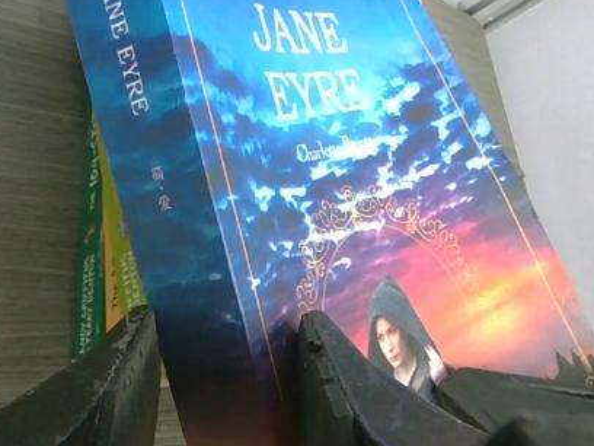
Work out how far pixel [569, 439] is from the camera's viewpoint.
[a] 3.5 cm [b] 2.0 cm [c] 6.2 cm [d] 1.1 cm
[a] 3.5 cm
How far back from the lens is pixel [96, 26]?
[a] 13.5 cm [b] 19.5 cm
[a] 13.5 cm
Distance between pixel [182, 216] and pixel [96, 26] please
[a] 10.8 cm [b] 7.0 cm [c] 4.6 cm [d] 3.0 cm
[c] 4.6 cm
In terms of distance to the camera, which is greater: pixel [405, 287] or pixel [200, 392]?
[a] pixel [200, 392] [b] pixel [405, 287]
[b] pixel [405, 287]
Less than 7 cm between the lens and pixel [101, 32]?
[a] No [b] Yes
[a] No
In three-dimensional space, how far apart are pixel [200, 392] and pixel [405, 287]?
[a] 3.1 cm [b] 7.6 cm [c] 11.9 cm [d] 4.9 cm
[b] 7.6 cm
